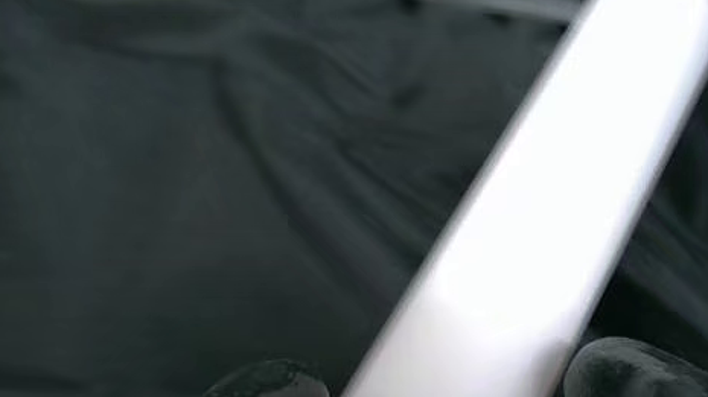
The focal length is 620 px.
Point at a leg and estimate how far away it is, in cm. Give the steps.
Location: (507, 271)
Edge pixels: (434, 247), (585, 322)
Apparent span = √((585 - 434)² + (322 - 247)²) = 169 px
True span ≈ 3.3 cm
Depth = focal length × true span / apparent span = 620 × 3.3 / 169 = 12.1 cm
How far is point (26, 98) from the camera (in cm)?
19.8
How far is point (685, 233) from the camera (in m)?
0.160
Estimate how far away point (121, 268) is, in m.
0.163
